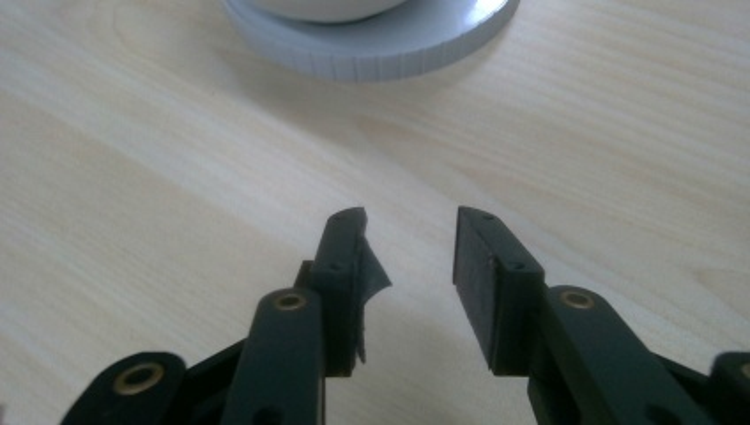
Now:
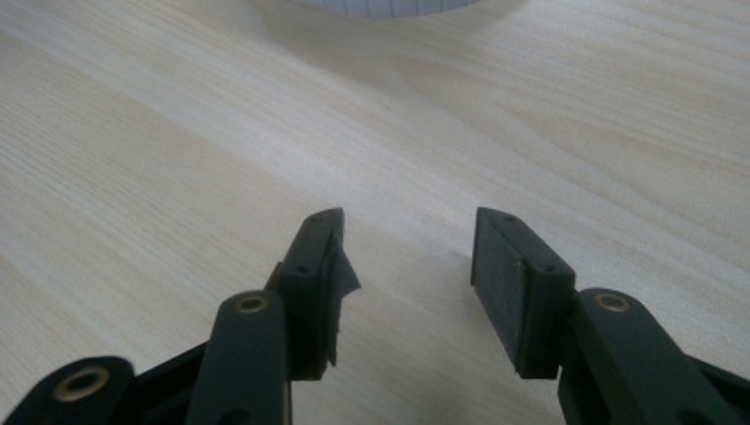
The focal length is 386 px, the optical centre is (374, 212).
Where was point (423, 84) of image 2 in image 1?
[383, 142]
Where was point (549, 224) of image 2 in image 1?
hidden
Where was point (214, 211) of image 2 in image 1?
[187, 256]
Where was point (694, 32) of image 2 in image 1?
[603, 109]
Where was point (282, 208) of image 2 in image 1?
[252, 253]
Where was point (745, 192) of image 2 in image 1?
[643, 242]
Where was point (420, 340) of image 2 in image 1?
[379, 375]
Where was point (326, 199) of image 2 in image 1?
[294, 246]
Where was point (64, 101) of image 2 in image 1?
[35, 145]
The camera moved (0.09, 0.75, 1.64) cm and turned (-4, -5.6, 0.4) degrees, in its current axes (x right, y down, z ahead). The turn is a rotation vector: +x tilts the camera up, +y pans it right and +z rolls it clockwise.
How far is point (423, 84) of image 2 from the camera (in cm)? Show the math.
In image 1: (383, 142)
Lens distortion: small
Corrected for the turn = (383, 142) rotated by (4, 5.6, -0.4) degrees = (421, 113)
Parallax in y = 113 − 84 = 29 px
Pixels from centre = 113 − 212 = -99 px
Depth = (focal length × move down − pixels from centre × move ahead) ÷ parallax = (386 × 0.75 − (-99) × 1.64) ÷ 29 = (289.5 − (-162.36)) ÷ 29 = 451.86 ÷ 29 = 15.6 cm
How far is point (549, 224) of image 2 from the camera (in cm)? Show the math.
In image 1: hidden, so can't triangulate
Depth by eye ≈ 12.9 cm
